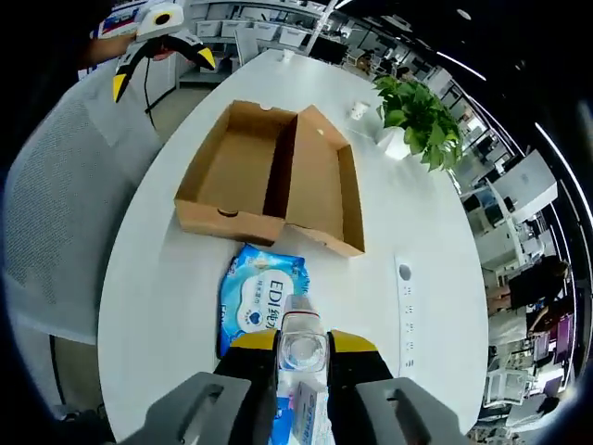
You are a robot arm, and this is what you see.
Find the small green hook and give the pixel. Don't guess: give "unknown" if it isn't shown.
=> unknown
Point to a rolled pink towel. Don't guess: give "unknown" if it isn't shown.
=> unknown
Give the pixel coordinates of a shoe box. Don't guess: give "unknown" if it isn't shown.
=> (x=273, y=176)
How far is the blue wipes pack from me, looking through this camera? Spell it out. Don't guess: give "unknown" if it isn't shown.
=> twenty-five centimetres
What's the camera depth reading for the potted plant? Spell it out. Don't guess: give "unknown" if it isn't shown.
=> forty-four centimetres
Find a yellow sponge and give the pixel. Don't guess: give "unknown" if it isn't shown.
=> unknown
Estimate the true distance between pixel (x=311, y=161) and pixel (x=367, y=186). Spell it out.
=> twenty-one centimetres
